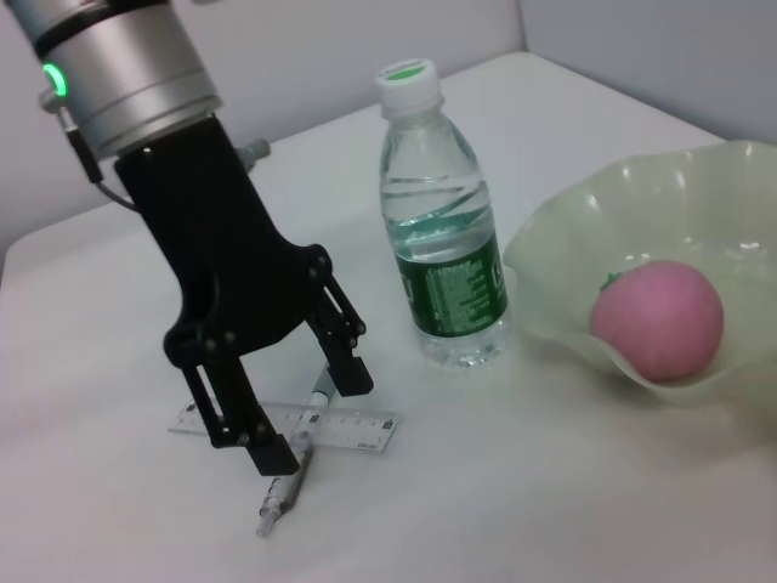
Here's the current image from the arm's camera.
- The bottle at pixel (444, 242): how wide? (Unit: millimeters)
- 58mm
